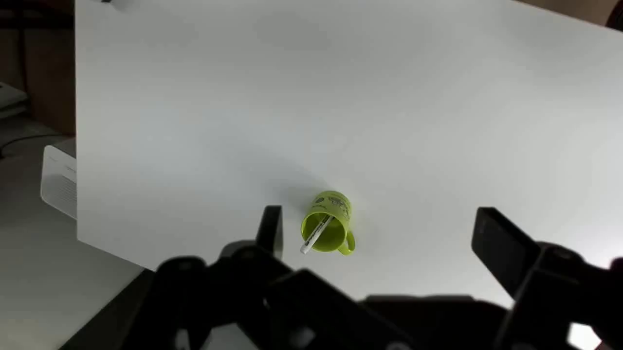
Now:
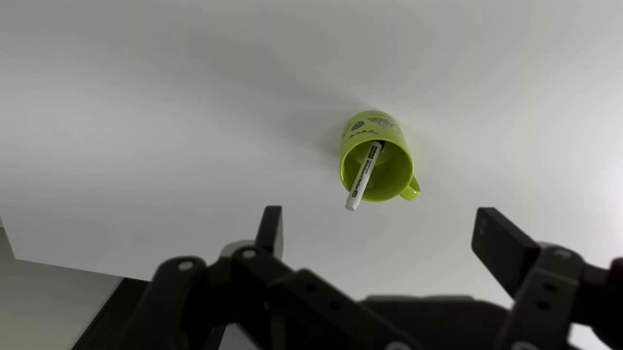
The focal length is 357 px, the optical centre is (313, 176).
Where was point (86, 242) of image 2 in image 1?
[129, 239]
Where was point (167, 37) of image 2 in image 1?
[215, 123]
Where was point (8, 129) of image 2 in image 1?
[102, 155]
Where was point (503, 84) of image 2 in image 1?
[419, 192]
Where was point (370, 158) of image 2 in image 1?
[323, 222]
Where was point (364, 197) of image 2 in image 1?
[313, 247]
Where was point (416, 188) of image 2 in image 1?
[351, 247]
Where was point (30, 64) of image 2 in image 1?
[128, 121]
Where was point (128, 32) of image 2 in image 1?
[192, 116]
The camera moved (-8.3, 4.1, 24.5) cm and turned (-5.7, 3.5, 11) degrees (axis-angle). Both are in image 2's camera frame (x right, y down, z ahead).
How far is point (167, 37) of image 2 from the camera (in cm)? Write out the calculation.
Match in image 1: (215, 123)
Lens distortion: small
Without the rotation = (215, 123) rotated by (5.7, -3.5, -11) degrees = (177, 108)
Parallax in y = 108 - 37 = 71 px
Pixels from centre = 108 - 176 = -68 px
Depth = (focal length × move down - pixels from centre × move ahead) / parallax = (357 × 4.1 - (-68) × 24.5) / 71 = (1463.7 - (-1666)) / 71 = 3129.7 / 71 = 44.1 cm
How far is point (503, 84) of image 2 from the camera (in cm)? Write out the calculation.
Match in image 1: (419, 192)
Lens distortion: small
Without the rotation = (419, 192) rotated by (5.7, -3.5, -11) degrees = (394, 138)
Parallax in x = 394 - 503 = -109 px
Pixels from centre = 394 - 313 = 81 px
Depth = (focal length × move right - pixels from centre × move ahead) / parallax = (357 × (-8.3) - 81 × 24.5) / (-109) = (-2963.1 - 1984.5) / (-109) = -4947.6 / (-109) = 45.4 cm
